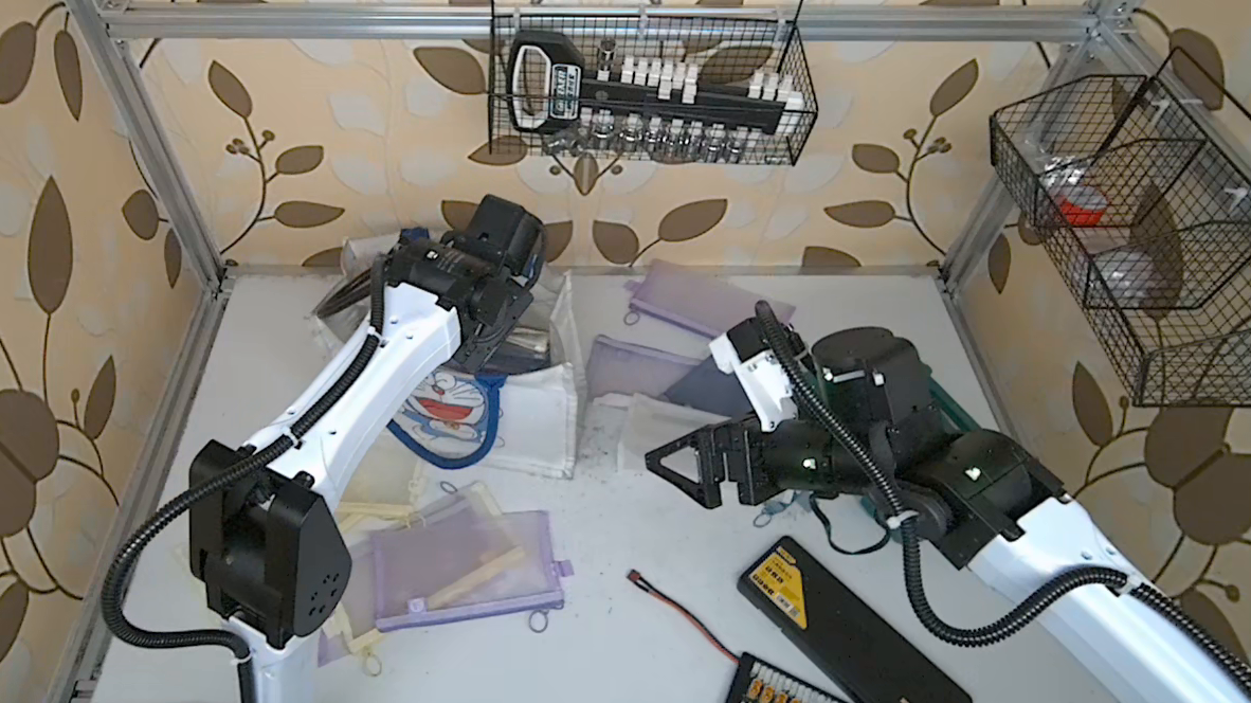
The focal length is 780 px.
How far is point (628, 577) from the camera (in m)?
0.914
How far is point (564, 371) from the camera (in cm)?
83.0
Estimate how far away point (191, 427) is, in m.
1.064
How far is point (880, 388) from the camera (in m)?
0.528
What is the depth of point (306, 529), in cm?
47.6
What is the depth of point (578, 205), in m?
1.178
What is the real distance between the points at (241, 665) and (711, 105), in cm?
69.2
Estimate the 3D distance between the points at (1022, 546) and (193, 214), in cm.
112.5
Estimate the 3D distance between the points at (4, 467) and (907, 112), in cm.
117.0
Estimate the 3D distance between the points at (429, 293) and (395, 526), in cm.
44.7
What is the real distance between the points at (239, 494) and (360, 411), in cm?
10.3
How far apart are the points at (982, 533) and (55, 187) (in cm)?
96.7
